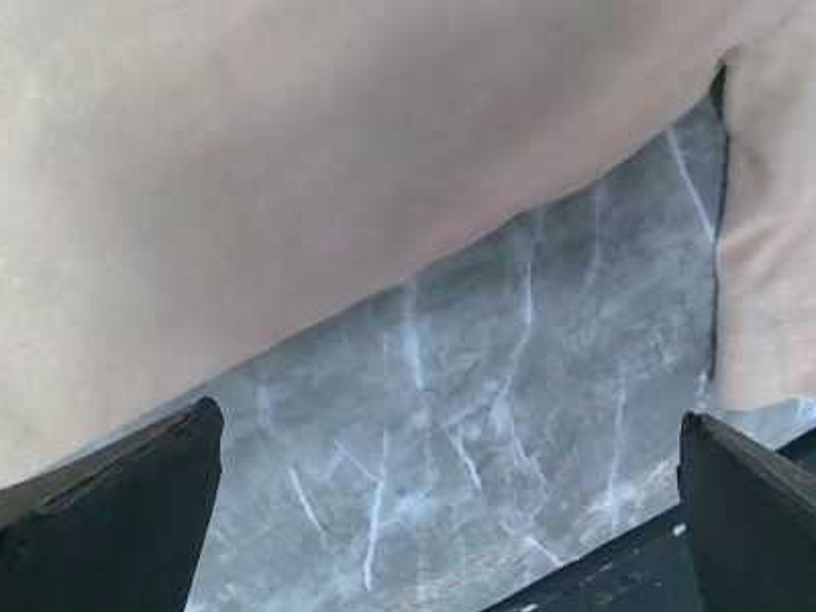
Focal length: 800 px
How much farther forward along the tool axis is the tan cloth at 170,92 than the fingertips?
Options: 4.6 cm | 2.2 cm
4.6 cm
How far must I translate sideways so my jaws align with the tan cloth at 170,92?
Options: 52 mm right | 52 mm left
52 mm left
